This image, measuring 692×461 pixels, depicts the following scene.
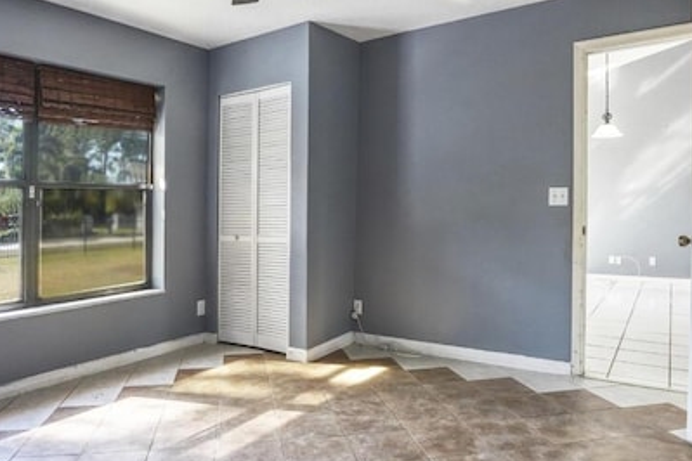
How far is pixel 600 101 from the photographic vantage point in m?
7.75

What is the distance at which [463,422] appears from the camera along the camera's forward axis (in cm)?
252

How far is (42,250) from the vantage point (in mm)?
3010

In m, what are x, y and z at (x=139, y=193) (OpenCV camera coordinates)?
(-1.50, -0.27, 3.60)

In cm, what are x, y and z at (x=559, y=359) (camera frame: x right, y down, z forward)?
(129, 79, 319)

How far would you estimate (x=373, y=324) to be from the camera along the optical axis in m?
3.87

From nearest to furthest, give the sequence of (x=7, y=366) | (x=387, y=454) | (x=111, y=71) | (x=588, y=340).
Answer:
1. (x=387, y=454)
2. (x=7, y=366)
3. (x=111, y=71)
4. (x=588, y=340)

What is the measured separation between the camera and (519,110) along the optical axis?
10.8 feet

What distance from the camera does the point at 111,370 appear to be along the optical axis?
126 inches

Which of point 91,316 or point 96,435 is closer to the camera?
point 96,435

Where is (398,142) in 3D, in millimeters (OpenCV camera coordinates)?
(371, -640, 3744)

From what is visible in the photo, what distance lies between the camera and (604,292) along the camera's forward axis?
20.2 ft

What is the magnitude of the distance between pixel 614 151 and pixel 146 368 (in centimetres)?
708

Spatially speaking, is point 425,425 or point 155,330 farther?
point 155,330

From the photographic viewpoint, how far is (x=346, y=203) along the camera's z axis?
150 inches

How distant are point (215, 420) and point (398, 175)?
2.11 metres

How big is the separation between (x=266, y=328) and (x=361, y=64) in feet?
6.89

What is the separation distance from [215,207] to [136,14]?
143 centimetres

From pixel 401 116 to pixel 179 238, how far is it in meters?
1.86

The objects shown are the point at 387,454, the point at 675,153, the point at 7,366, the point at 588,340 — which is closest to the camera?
the point at 387,454

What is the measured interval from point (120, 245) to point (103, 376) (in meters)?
0.91

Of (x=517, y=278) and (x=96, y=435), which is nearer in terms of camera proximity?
(x=96, y=435)

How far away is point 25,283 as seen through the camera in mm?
2934
